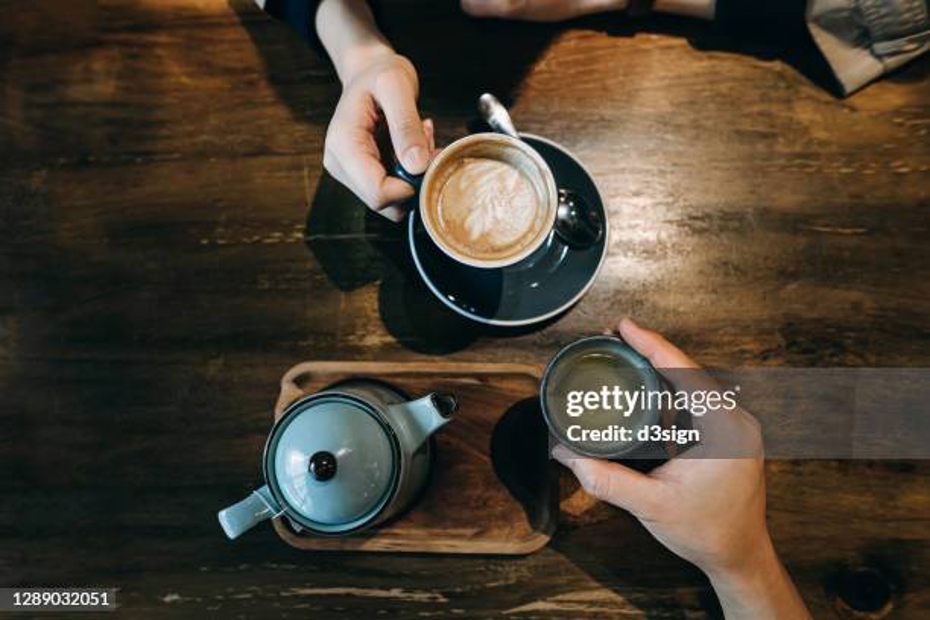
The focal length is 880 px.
Seen from the camera, the coffee cup at pixel (487, 199) lies at a depth of 66.0 cm.
Out of the wooden tray and the light blue teapot at pixel (344, 459), closest to the camera is the light blue teapot.
The distance from the camera to the spoon on saucer at pixel (570, 202) is 67.5 cm.
